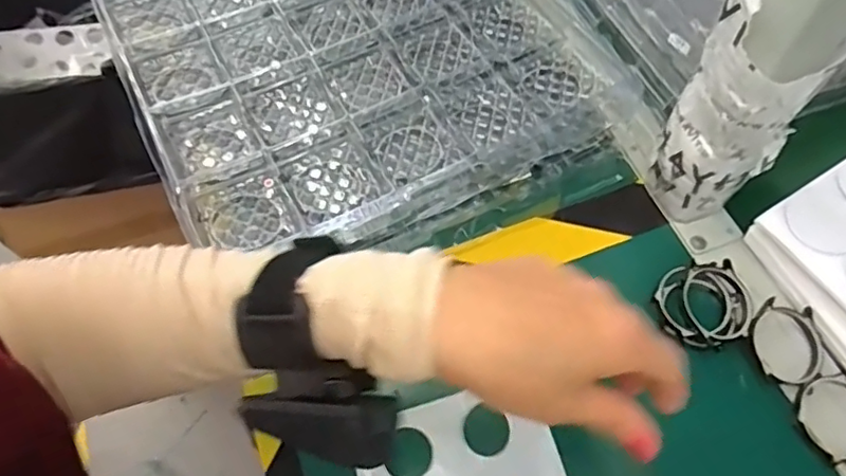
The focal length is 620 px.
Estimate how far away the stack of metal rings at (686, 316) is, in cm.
37.8
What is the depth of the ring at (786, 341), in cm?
36.8
